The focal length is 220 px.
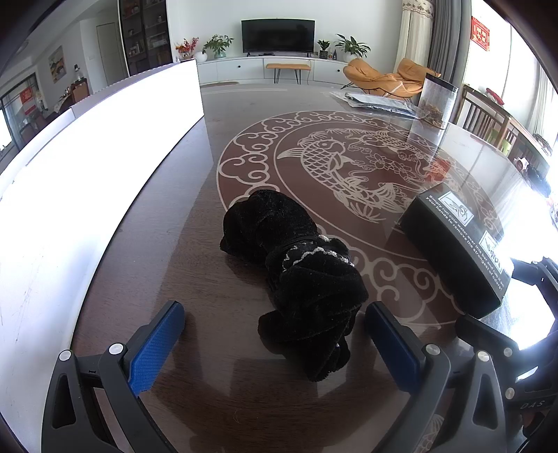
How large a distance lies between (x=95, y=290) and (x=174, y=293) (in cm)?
7.3

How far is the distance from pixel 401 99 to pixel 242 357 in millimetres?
2183

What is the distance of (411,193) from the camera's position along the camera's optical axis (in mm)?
174

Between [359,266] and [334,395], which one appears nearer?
[334,395]

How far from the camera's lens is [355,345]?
0.101 meters

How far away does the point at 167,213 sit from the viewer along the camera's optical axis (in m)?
0.159

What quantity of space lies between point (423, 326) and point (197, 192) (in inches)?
7.80

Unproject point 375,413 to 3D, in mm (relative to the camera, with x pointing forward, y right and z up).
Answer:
(77, 54, -91)

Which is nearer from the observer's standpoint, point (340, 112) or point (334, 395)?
point (334, 395)

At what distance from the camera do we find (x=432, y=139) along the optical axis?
27.2cm

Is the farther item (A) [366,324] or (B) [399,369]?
(A) [366,324]

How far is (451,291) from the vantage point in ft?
0.371

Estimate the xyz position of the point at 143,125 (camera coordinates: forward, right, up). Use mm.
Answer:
(156, -125, 111)

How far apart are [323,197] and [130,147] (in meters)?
0.176

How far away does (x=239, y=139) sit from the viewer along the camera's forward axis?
8.93 inches

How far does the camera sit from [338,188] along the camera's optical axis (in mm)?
174

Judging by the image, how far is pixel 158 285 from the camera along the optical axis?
0.122m
